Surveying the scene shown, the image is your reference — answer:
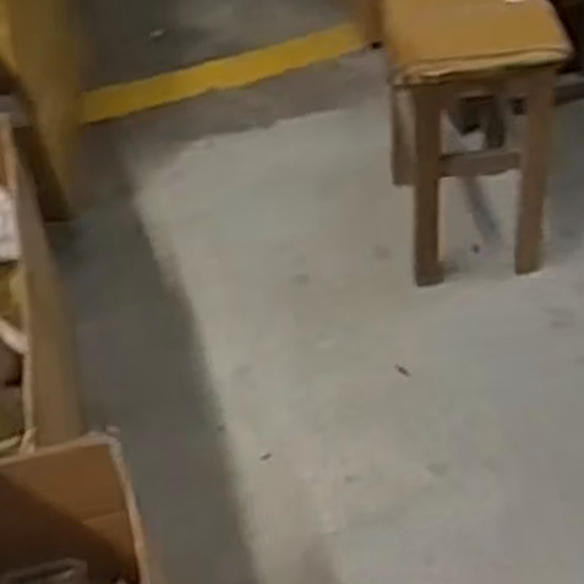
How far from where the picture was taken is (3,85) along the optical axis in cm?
167.5

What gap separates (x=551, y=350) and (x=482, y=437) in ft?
0.733

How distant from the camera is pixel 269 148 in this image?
204.8 cm

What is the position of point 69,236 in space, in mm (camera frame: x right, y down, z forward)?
(-410, -100, 1817)

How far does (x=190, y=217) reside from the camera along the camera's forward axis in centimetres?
189.5

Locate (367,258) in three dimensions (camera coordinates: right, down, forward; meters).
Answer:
(0.138, -0.059, 1.764)

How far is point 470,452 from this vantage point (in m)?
1.486

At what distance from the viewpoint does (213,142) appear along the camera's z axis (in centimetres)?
209.8

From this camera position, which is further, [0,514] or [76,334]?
[76,334]

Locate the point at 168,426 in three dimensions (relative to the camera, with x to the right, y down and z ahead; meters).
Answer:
(-0.197, 0.215, 1.543)

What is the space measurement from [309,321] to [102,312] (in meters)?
0.357

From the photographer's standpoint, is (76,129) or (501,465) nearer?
(501,465)

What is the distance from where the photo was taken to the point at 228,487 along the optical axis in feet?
4.846

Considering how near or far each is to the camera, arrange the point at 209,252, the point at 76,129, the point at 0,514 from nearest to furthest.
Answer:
the point at 0,514 → the point at 209,252 → the point at 76,129

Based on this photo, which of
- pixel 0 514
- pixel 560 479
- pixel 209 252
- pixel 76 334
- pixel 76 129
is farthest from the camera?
pixel 76 129

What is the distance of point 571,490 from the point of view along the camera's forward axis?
1436 mm

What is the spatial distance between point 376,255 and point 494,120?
388 mm

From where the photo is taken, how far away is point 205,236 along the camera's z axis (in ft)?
6.044

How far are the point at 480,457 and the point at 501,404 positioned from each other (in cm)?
10.5

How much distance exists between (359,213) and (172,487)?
2.195 ft

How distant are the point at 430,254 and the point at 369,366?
0.772ft

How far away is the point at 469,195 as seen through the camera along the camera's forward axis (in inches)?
75.37

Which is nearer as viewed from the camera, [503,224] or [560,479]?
[560,479]
